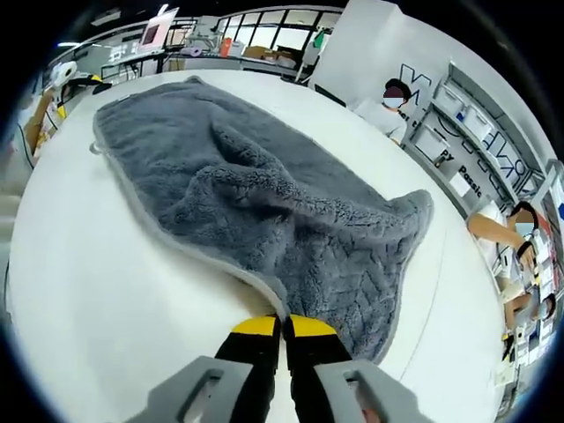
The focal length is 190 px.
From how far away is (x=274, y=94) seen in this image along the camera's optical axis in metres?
0.506

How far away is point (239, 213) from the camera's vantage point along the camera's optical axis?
155 millimetres

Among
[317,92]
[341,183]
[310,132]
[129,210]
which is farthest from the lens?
[317,92]

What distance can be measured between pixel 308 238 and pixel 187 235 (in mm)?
101

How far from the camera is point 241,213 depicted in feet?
0.510

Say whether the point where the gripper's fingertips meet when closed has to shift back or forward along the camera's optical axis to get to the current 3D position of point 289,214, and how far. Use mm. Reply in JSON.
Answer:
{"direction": "forward", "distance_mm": 32}

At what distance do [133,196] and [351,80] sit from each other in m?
2.945

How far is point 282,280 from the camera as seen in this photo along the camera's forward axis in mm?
133

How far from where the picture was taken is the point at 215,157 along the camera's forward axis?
0.188 m

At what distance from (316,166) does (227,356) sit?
243 millimetres

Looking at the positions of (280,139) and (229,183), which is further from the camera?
(280,139)

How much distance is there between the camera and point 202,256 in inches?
5.00

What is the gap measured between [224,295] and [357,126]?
69.3cm

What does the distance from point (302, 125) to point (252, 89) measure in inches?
11.68

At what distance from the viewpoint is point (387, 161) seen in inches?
17.07

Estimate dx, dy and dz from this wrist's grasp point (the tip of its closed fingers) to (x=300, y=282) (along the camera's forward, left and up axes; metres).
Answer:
(0.008, -0.001, 0.013)

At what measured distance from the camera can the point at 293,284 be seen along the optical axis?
5.25 inches

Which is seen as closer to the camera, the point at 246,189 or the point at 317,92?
the point at 246,189

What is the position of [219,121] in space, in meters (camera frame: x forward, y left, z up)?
(0.225, 0.092, 0.151)

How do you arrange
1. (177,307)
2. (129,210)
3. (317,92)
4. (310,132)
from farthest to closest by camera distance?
1. (317,92)
2. (310,132)
3. (129,210)
4. (177,307)

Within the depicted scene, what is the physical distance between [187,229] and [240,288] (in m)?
0.062

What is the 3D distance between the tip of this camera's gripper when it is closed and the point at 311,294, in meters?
0.011

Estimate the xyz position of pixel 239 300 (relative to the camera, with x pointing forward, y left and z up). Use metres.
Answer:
(0.123, 0.032, -0.053)

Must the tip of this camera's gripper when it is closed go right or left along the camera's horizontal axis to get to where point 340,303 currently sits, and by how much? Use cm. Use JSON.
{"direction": "right", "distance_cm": 3.4}

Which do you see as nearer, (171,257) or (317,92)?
(171,257)

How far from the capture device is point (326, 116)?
19.62 inches

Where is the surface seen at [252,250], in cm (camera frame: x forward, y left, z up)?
(13.7, 2.3, -1.9)
